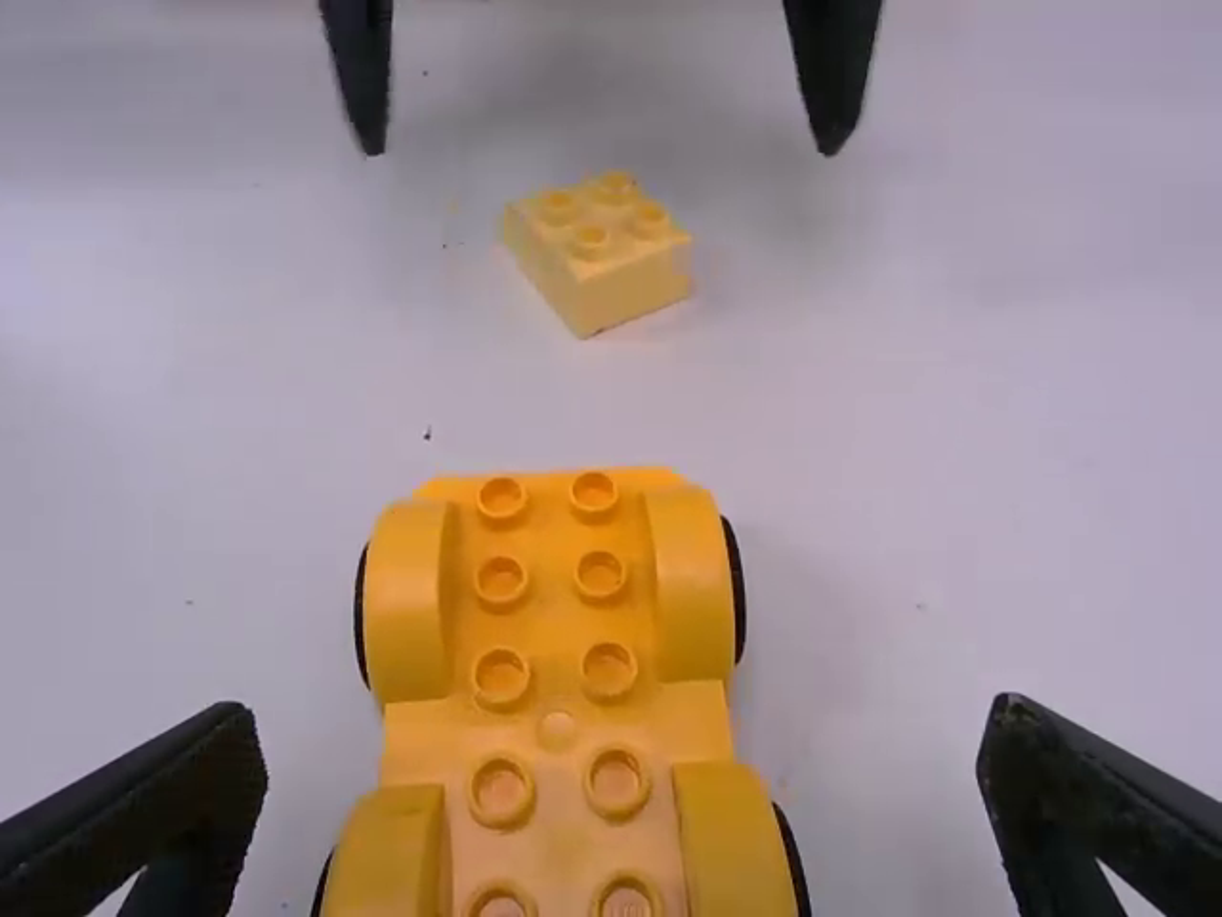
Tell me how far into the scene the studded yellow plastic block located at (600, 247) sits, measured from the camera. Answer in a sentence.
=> It's roughly 181 millimetres from the lens.
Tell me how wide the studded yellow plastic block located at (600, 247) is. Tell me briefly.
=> 40 millimetres, roughly.
